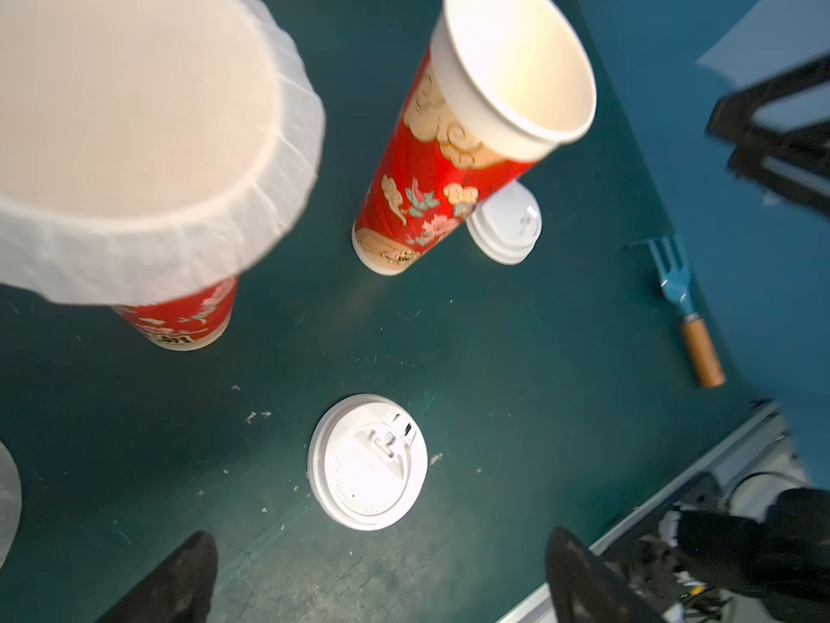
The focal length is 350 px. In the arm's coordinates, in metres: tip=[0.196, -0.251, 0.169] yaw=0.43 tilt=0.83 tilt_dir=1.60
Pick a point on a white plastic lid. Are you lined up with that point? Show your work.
White plastic lid: pixel (505, 221)
Spot straight below the gripper: (288, 479)
Error right in the image ≈ 0.196 m
Error up in the image ≈ 0.220 m
Image right, in the arm's axes = (cos(yaw), sin(yaw)) = (cos(0.43), sin(0.43)) = (0.909, 0.417)
Image up, in the arm's axes = (-sin(yaw), cos(yaw)) = (-0.417, 0.909)
Move = error right · image right + error up · image up = 0.196 · (0.909, 0.417) + 0.220 · (-0.417, 0.909) = (0.086, 0.282) m
New position = tip + move = (0.196, -0.251) + (0.086, 0.282) = (0.282, 0.031) m
Length of the move = √(0.086² + 0.282²) = 0.295 m
Lined up (within 0.02 m)? 0.295 ≥ 0.02, so no
